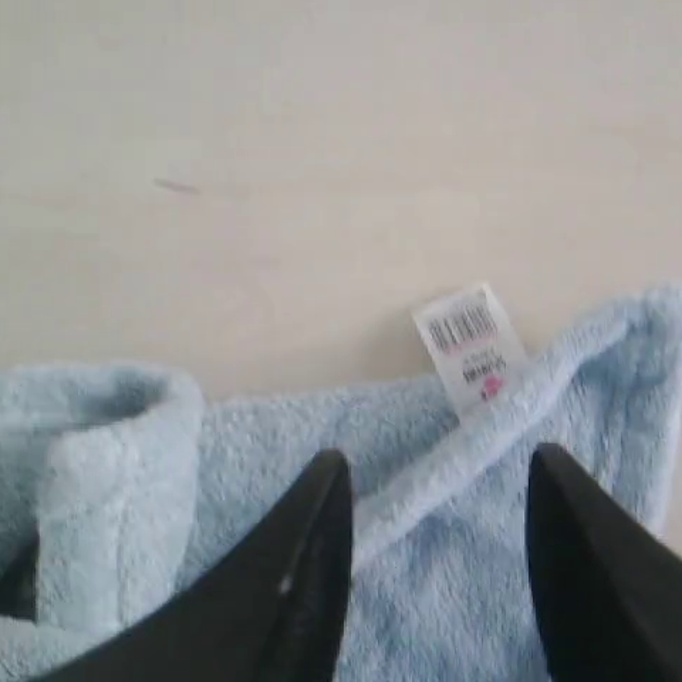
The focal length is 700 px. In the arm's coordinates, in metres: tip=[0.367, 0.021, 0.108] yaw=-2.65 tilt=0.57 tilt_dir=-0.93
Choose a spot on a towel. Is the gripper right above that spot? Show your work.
Towel: pixel (441, 570)
Going straight down, the gripper lands at: (459, 479)
Error right in the picture ≈ -0.006 m
Error up in the picture ≈ -0.028 m
Picture right, in the arm's axes = (cos(yaw), sin(yaw)) = (cos(-2.65), sin(-2.65)) = (-0.882, -0.472)
Picture up, in the arm's axes = (-sin(yaw), cos(yaw)) = (0.472, -0.882)
Move = error right × picture right + error up × picture up = -0.006 × (-0.882, -0.472) + (-0.028) × (0.472, -0.882) = (-0.008, 0.028) m
Target = tip + move = (0.367, 0.021) + (-0.008, 0.028) = (0.359, 0.049) m
Length of the move = √((-0.008)² + 0.028²) = 0.029 m
Lined up (within 0.02 m)? 0.029 ≥ 0.02, so no
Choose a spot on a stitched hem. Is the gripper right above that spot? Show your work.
Stitched hem: pixel (554, 372)
Going straight down, the gripper lands at: (459, 479)
Error right in the picture ≈ 0.030 m
Error up in the picture ≈ 0.034 m
Picture right, in the arm's axes = (cos(yaw), sin(yaw)) = (cos(-2.65), sin(-2.65)) = (-0.882, -0.472)
Picture up, in the arm's axes = (-sin(yaw), cos(yaw)) = (0.472, -0.882)
Move = error right × picture right + error up × picture up = 0.030 × (-0.882, -0.472) + 0.034 × (0.472, -0.882) = (-0.010, -0.044) m
Target = tip + move = (0.367, 0.021) + (-0.010, -0.044) = (0.357, -0.023) m
Length of the move = √((-0.010)² + (-0.044)²) = 0.045 m
Lined up (within 0.02 m)? 0.045 ≥ 0.02, so no
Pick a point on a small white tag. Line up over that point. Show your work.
Small white tag: pixel (469, 345)
Going straight down, the gripper lands at: (459, 479)
Error right in the picture ≈ 0.003 m
Error up in the picture ≈ 0.043 m
Picture right, in the arm's axes = (cos(yaw), sin(yaw)) = (cos(-2.65), sin(-2.65)) = (-0.882, -0.472)
Picture up, in the arm's axes = (-sin(yaw), cos(yaw)) = (0.472, -0.882)
Move = error right × picture right + error up × picture up = 0.003 × (-0.882, -0.472) + 0.043 × (0.472, -0.882) = (0.018, -0.039) m
Target = tip + move = (0.367, 0.021) + (0.018, -0.039) = (0.385, -0.018) m
Length of the move = √(0.018² + (-0.039)²) = 0.043 m
Lined up already (within 0.02 m)? 0.043 ≥ 0.02, so no
